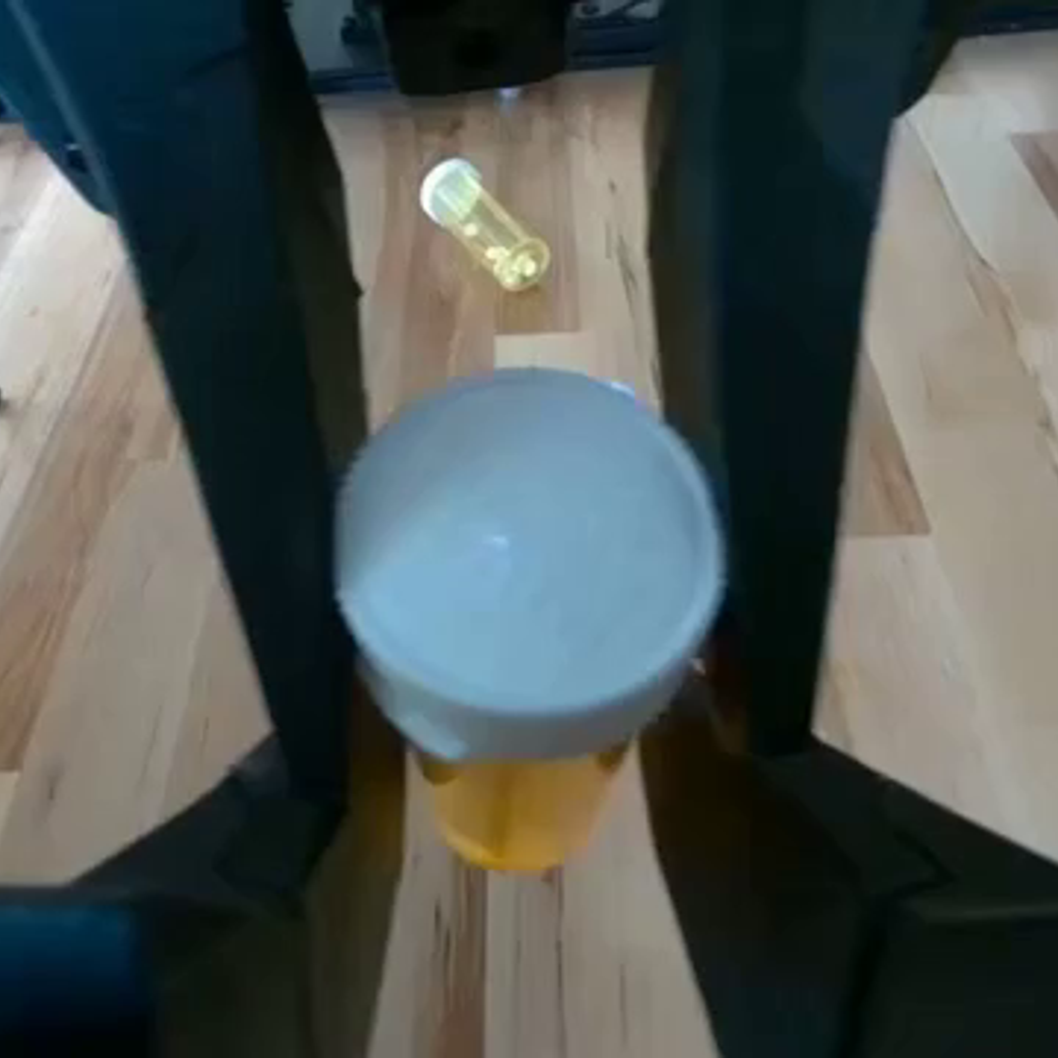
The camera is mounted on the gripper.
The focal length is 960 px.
**What gripper opening do I need for the white cap at (x=527, y=530)? Tell me briefly.**
Just about 2.7 cm.

**distance from the white cap at (x=527, y=530) to the amber-yellow bottle at (x=462, y=207)? Tell me briefly.**
Approximately 34.9 cm.

